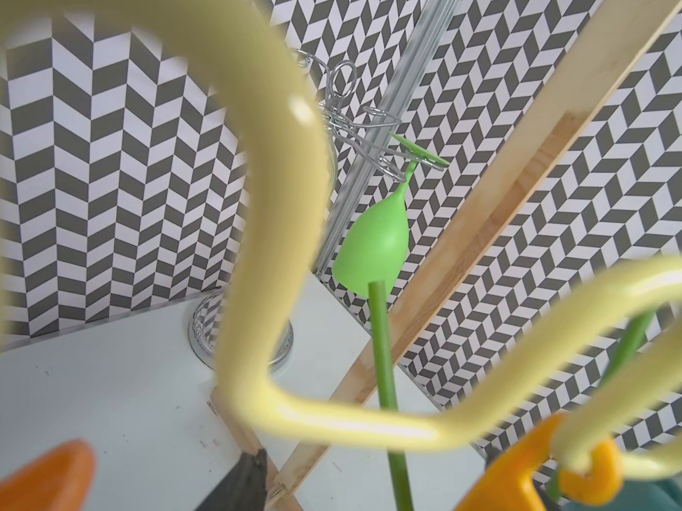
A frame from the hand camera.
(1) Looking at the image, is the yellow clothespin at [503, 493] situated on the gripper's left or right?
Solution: right
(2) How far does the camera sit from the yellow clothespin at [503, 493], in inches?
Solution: 2.9
